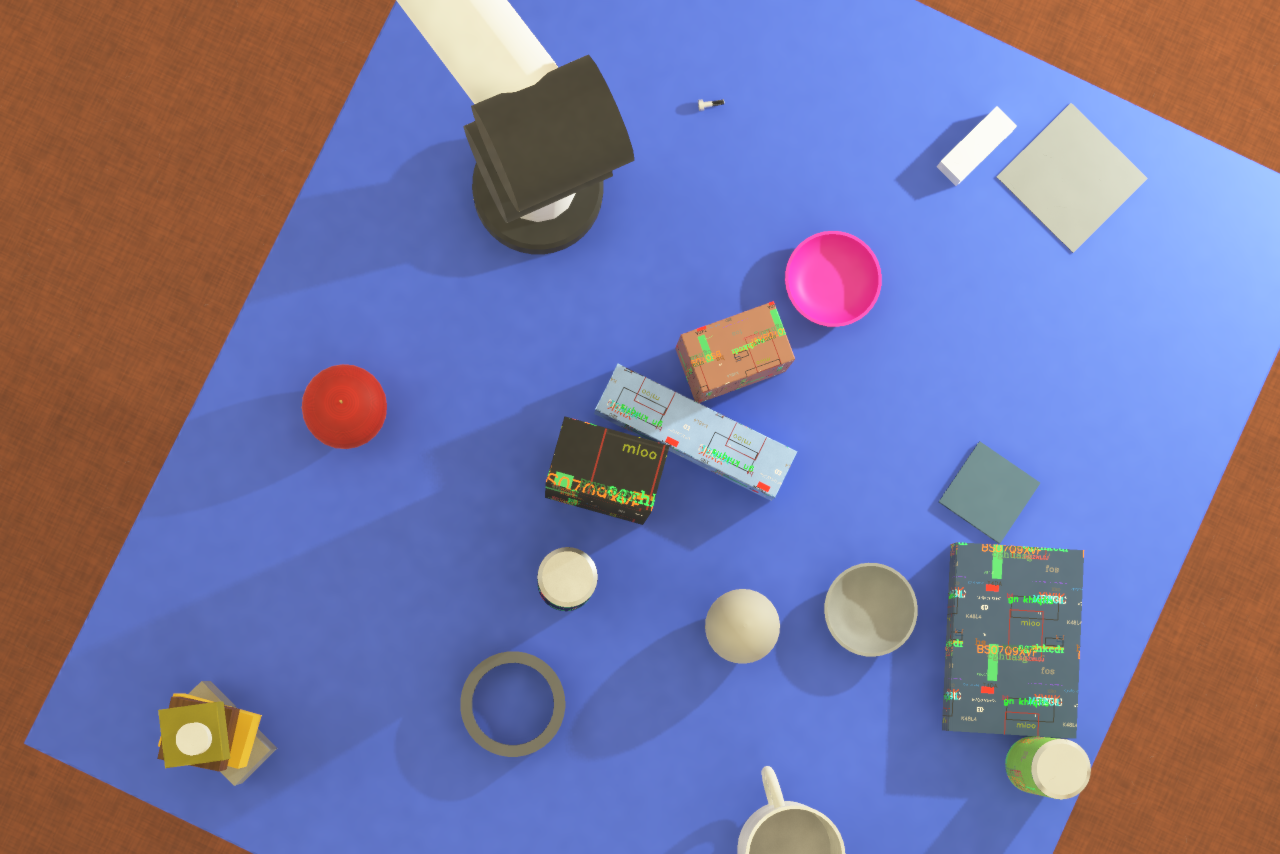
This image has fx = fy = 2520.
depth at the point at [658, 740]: 2.35 meters
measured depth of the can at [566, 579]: 2.23 meters
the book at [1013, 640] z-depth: 2.34 meters
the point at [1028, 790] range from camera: 2.30 meters
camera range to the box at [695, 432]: 2.34 meters
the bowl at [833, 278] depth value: 2.40 meters
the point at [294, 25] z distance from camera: 3.34 meters
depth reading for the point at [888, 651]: 2.34 meters
